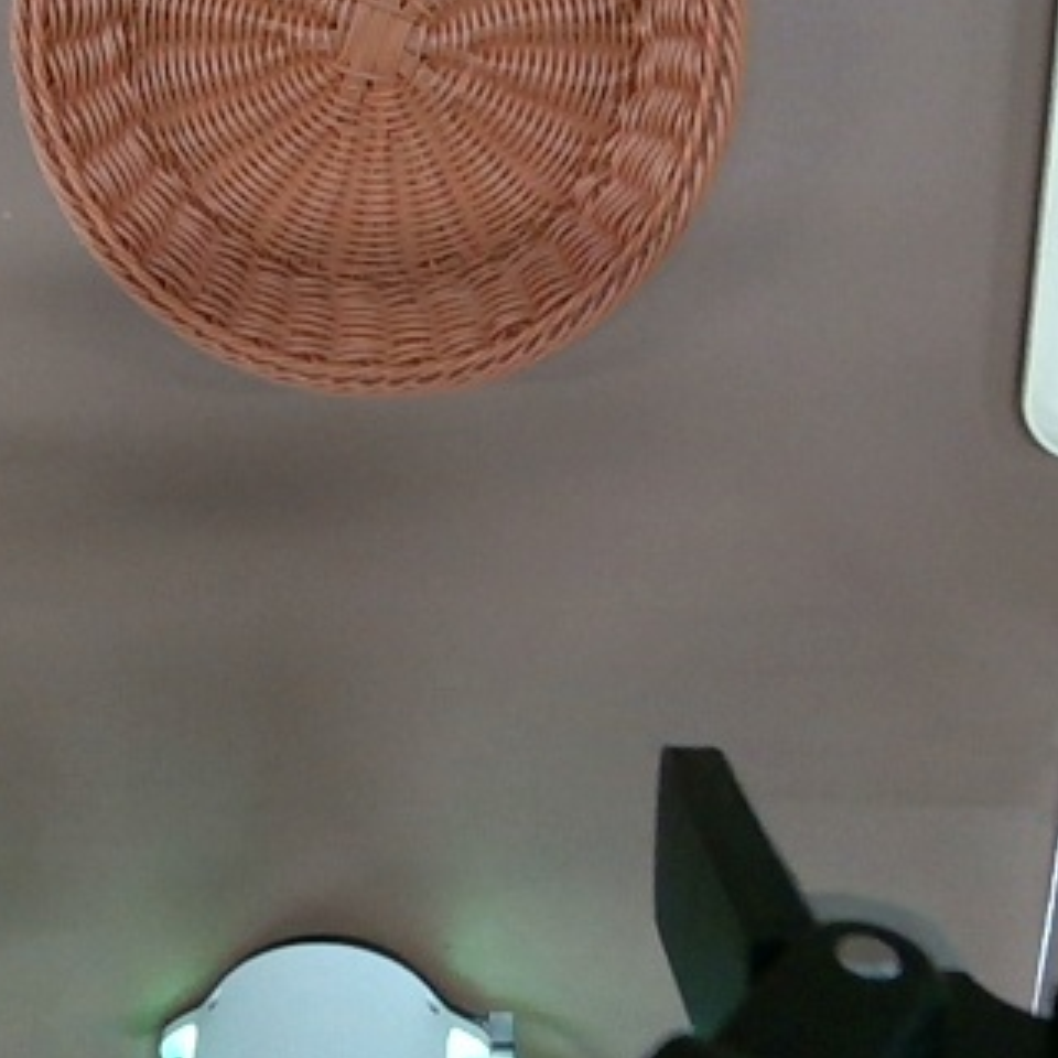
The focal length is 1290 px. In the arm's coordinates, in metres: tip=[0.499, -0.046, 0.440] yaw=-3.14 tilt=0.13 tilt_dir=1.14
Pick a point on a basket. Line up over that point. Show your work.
Basket: pixel (378, 8)
Spot straight below the gripper: (404, 204)
Gap right in the picture ≈ -0.011 m
Gap up in the picture ≈ 0.085 m
Picture right, in the arm's axes = (cos(yaw), sin(yaw)) = (cos(-3.14), sin(-3.14)) = (-1.000, -0.002)
Picture up, in the arm's axes = (-sin(yaw), cos(yaw)) = (0.002, -1.000)
Move = gap right × picture right + gap up × picture up = -0.011 × (-1.000, -0.002) + 0.085 × (0.002, -1.000) = (0.011, -0.085) m
New position = tip + move = (0.499, -0.046) + (0.011, -0.085) = (0.510, -0.131) m
Length of the move = √(0.011² + (-0.085)²) = 0.086 m
Lined up to begin with (within 0.02 m)? 0.086 ≥ 0.02, so no
